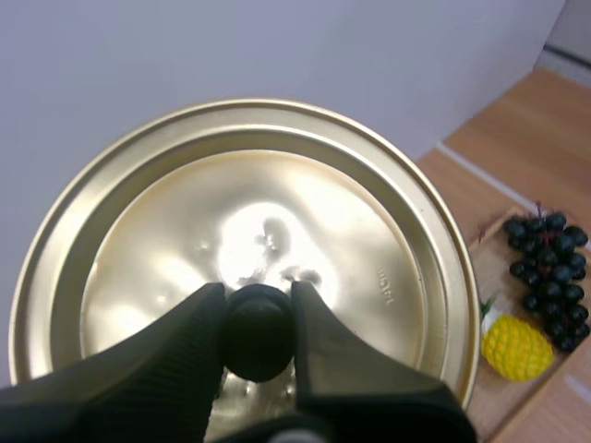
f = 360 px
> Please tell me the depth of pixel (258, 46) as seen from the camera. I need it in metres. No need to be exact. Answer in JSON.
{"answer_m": 0.25}
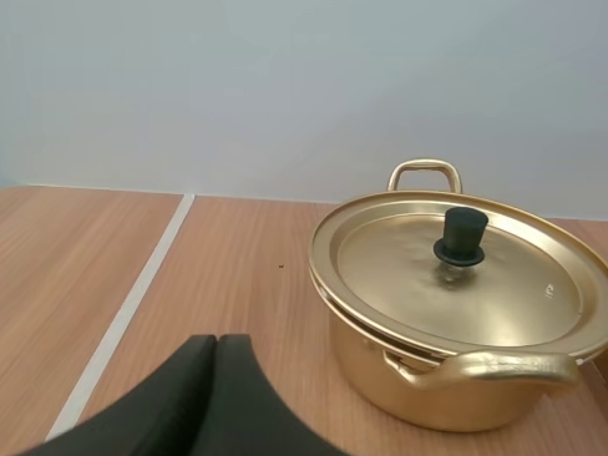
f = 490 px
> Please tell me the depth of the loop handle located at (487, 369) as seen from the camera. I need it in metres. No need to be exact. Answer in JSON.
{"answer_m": 0.19}
